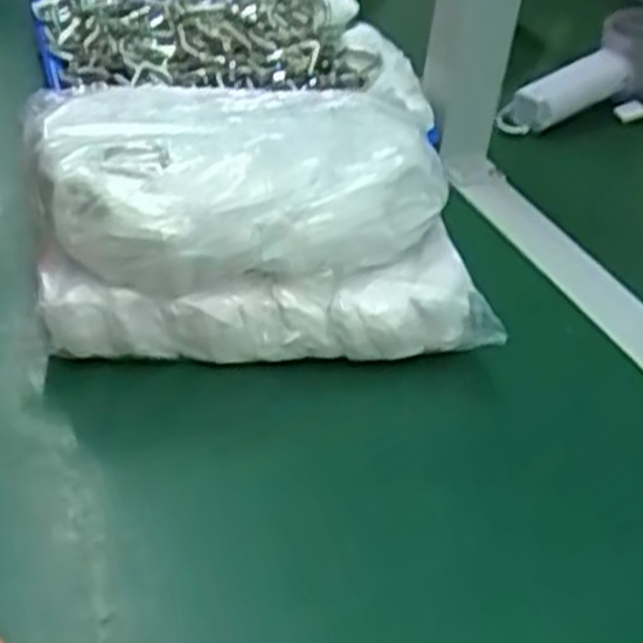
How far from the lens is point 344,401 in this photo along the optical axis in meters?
0.456

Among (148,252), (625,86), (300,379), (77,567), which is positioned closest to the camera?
(77,567)

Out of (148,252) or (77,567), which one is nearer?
(77,567)

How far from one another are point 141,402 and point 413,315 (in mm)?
139

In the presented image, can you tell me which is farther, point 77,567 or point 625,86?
point 625,86

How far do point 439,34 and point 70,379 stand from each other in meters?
0.312

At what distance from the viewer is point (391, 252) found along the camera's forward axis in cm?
47.0

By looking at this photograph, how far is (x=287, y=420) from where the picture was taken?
17.44 inches

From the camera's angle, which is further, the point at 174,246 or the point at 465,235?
the point at 465,235

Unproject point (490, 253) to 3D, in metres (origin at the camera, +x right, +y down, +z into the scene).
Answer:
(0.085, -0.034, 0.476)

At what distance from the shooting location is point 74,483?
0.387 m

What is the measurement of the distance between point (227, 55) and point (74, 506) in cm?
37.3

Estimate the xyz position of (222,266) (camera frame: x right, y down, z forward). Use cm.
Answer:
(-4.6, -2.6, 43.5)

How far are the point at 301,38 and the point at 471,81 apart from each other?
140 mm

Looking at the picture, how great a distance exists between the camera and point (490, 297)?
0.474 metres

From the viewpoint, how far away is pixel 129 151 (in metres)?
0.447

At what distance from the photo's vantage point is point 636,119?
0.781 meters

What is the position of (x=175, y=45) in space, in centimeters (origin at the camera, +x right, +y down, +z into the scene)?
(-10.0, -18.9, 65.1)

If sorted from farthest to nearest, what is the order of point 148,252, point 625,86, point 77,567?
point 625,86 > point 148,252 > point 77,567

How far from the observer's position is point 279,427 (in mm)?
437

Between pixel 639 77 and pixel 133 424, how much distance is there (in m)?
0.544

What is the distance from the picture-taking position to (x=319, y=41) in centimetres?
66.1

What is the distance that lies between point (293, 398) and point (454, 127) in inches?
10.09
